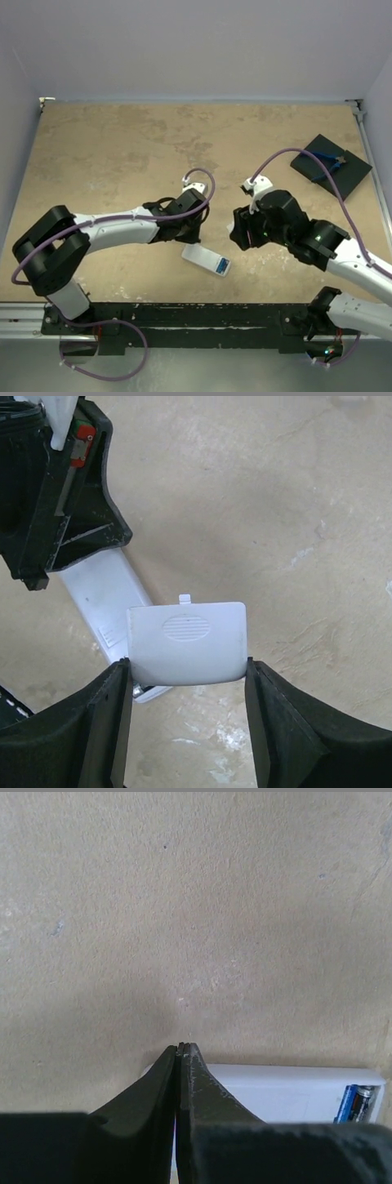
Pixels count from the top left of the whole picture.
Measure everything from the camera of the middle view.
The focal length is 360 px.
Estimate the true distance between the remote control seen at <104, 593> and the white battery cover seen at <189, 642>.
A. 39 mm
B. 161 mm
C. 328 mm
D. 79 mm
B. 161 mm

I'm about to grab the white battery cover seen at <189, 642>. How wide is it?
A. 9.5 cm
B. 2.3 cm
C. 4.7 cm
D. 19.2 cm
C. 4.7 cm

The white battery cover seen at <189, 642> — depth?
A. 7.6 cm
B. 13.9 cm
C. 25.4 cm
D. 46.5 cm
B. 13.9 cm

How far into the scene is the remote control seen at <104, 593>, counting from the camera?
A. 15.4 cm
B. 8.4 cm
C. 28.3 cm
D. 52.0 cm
C. 28.3 cm

